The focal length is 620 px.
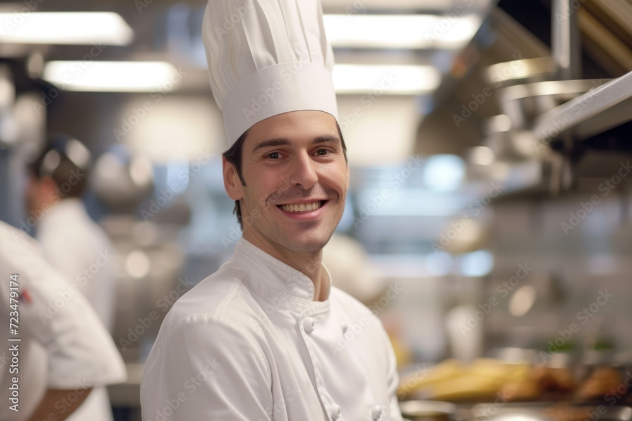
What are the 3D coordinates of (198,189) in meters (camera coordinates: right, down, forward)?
(-0.69, -0.13, 3.67)

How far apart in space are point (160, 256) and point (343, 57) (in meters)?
1.54

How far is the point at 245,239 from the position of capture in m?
1.08

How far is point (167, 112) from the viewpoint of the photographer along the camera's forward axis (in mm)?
3777

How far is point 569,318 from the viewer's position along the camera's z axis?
2.65 meters

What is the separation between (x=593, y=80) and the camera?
1479mm

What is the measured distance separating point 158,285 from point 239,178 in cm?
244

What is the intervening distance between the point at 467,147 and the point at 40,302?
9.26ft

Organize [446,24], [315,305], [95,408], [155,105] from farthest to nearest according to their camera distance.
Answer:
1. [155,105]
2. [446,24]
3. [95,408]
4. [315,305]

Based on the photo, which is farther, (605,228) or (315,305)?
(605,228)

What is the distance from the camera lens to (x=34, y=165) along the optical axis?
2436 millimetres

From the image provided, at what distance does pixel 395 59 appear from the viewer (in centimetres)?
366

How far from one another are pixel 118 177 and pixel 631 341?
7.92 ft

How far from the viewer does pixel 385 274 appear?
3.81 m

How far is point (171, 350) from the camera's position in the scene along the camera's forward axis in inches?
35.6

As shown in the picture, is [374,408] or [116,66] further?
[116,66]

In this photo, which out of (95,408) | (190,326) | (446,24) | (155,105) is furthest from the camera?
(155,105)

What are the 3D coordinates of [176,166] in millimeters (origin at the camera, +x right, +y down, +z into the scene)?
(-827, -259, 3682)

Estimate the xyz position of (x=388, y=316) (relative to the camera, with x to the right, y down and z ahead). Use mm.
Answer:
(431, 627, 3666)

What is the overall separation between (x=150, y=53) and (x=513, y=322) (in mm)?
2433

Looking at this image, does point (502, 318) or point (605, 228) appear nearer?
point (605, 228)

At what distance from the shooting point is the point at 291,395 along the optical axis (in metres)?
0.95

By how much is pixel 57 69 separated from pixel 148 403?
9.94ft
